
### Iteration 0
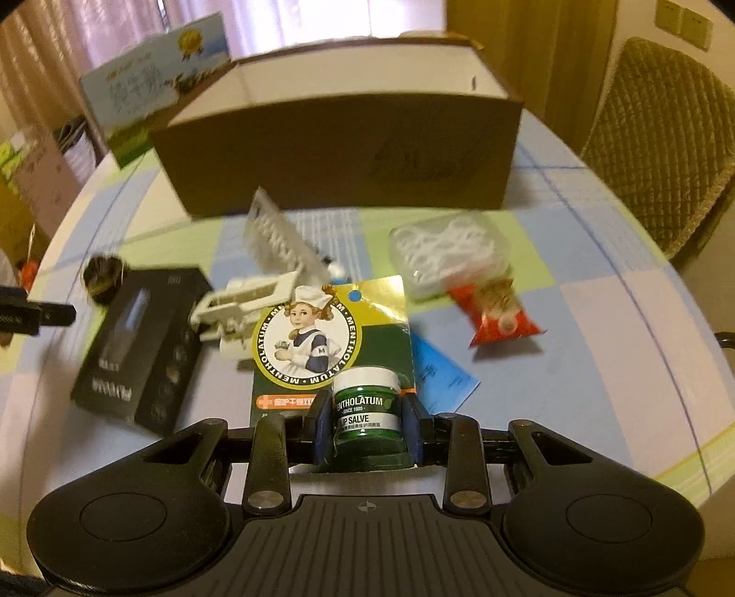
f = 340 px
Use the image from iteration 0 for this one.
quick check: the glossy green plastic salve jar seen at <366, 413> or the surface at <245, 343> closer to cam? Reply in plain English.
The glossy green plastic salve jar seen at <366, 413> is closer to the camera.

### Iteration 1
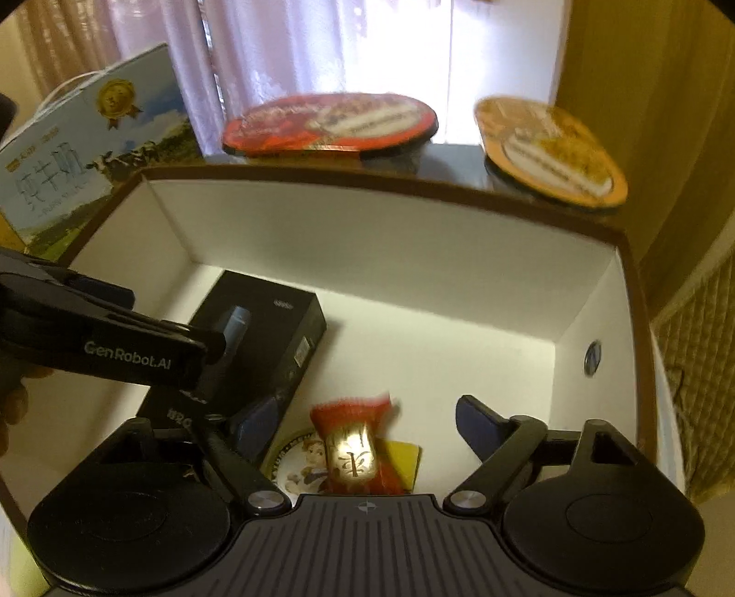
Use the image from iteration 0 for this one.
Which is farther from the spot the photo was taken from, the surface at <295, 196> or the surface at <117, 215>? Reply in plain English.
The more distant is the surface at <117, 215>.

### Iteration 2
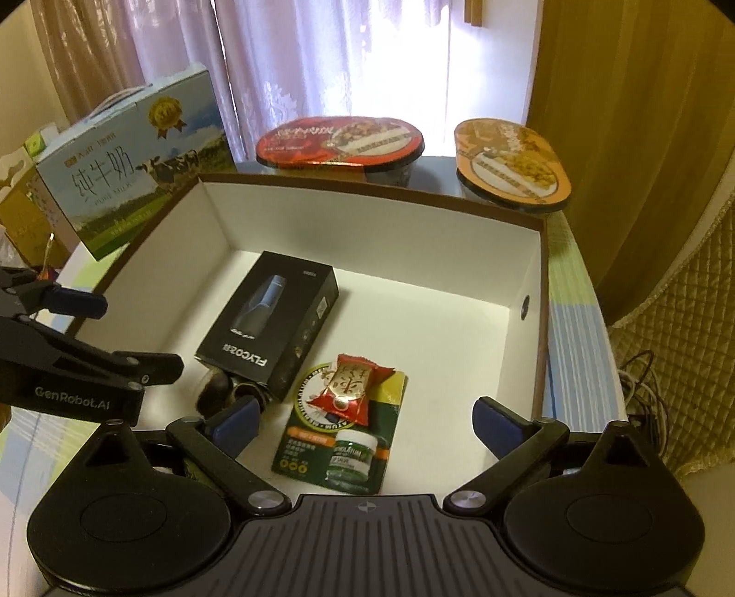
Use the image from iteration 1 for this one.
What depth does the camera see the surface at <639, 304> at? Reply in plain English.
Roughly 0.122 m from the viewpoint.
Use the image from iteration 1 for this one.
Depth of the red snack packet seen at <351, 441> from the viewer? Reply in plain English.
About 0.184 m.
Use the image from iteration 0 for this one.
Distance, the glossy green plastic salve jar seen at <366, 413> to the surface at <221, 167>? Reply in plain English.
It's about 0.278 m.
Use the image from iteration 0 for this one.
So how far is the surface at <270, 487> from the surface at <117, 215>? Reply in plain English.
That's roughly 0.495 m.
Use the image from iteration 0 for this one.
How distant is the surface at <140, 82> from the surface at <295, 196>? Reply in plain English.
I'd say 0.418 m.
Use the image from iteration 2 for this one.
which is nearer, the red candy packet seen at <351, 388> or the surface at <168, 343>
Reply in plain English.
Should be the red candy packet seen at <351, 388>.
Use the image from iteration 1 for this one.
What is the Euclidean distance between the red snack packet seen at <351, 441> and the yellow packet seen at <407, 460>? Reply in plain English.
0.037 m
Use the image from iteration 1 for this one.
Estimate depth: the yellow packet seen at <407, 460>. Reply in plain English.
Maybe 0.190 m.
